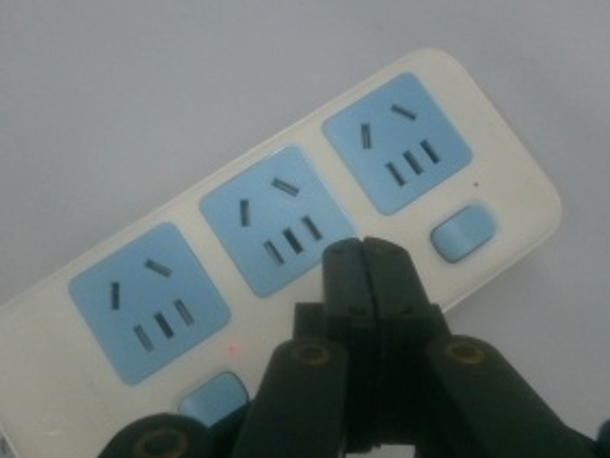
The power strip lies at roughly 5.0 inches from the camera.
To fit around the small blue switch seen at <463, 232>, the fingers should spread 0.4 inches.
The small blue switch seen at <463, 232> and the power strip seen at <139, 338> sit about 3.8 inches from each other.
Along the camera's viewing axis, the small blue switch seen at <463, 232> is 5.3 inches out.
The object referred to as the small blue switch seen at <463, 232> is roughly 0.7 inches long.
